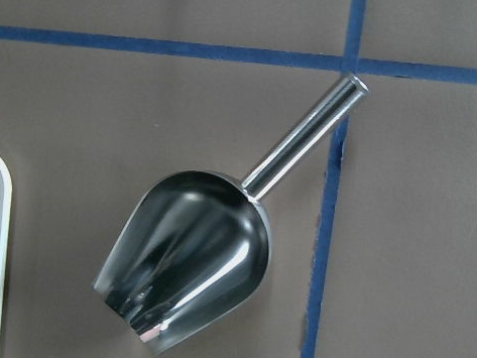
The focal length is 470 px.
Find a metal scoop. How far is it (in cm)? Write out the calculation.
Location: (189, 257)
Endpoints: (124, 316), (363, 84)
Size in pixels = sqrt((363 - 124)**2 + (316 - 84)**2) = 333 px
Real size ~ 23.3 cm
Distance = focal length * real size / size in pixels = 470 * 23.3 / 333 = 32.9 cm
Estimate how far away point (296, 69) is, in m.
0.328
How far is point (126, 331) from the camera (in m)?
0.364
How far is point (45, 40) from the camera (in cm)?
35.4
